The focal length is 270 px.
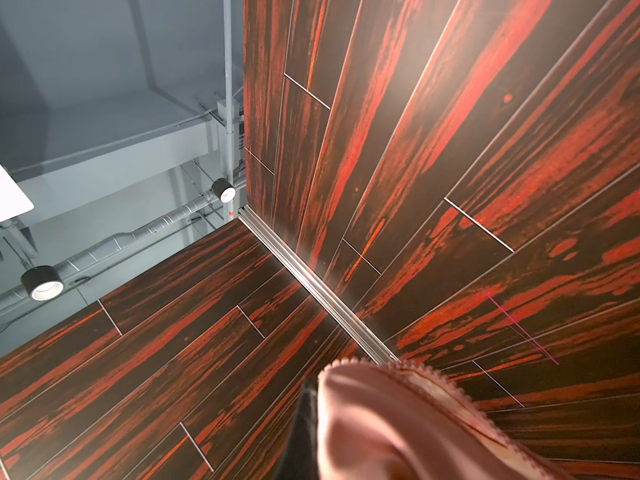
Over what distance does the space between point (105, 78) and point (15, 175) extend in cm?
92.3

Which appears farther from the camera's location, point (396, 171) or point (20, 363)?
point (20, 363)

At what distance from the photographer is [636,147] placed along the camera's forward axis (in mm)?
248

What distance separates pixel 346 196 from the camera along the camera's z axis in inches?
20.79

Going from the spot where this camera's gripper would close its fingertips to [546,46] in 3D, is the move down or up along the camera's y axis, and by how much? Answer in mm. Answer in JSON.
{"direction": "up", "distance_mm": 221}

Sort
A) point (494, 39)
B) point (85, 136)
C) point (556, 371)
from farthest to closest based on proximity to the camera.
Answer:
point (85, 136) > point (556, 371) > point (494, 39)

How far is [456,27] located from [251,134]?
45.9cm

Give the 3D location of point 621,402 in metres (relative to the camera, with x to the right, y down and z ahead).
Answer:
(0.419, 0.212, 0.377)

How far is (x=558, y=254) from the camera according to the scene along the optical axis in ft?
1.095

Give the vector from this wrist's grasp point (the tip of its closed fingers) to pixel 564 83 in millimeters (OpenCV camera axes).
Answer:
(236, -191, 163)

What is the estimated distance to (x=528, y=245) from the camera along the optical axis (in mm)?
351

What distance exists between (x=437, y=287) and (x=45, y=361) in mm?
796

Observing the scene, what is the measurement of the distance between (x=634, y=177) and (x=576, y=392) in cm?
32.9

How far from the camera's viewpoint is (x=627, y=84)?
0.767 ft

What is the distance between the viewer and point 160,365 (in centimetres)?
59.7

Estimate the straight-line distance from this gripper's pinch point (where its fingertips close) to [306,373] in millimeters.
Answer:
631

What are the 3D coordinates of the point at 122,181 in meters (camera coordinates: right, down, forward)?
(-1.539, -0.431, 2.074)

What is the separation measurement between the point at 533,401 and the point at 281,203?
25.03 inches

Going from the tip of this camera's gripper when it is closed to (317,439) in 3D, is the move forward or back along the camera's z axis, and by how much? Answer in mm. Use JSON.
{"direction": "back", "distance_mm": 27}

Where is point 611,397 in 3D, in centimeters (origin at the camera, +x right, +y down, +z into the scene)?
(41.1, 20.9, 38.3)

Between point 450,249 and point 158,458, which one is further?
point 158,458

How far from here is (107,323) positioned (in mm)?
613

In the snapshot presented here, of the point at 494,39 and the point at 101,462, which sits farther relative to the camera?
the point at 101,462

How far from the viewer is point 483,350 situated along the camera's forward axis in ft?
1.611

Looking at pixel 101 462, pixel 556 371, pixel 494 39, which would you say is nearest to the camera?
pixel 494 39

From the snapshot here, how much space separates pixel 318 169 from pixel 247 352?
17.53 inches

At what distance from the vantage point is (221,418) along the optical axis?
0.576 meters
